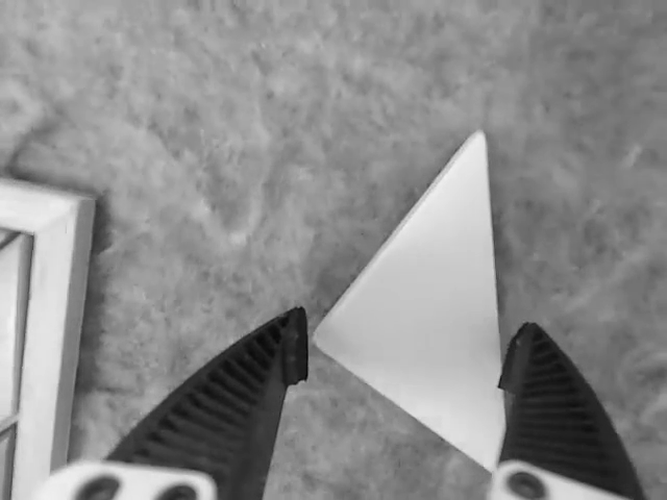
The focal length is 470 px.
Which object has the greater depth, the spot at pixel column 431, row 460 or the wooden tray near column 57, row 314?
The spot at pixel column 431, row 460 is further.
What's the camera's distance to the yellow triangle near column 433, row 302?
The camera is 12.4 centimeters from the yellow triangle near column 433, row 302.
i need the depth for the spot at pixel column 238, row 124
12.0 centimeters.
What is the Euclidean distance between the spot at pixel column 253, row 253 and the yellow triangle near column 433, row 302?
About 4.9 centimeters apart.
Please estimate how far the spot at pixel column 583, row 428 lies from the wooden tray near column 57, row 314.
That's roughly 12.0 centimeters.
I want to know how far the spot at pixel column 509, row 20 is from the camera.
Somewhere near 11.8 centimeters.
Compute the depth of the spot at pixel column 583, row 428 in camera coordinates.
I'd say 8.6 centimeters.
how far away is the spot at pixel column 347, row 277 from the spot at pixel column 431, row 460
My estimate is 6.1 centimeters.
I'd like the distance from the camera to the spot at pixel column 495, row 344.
Somewhere near 12.6 centimeters.
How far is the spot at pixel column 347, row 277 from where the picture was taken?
About 12.9 centimeters from the camera.
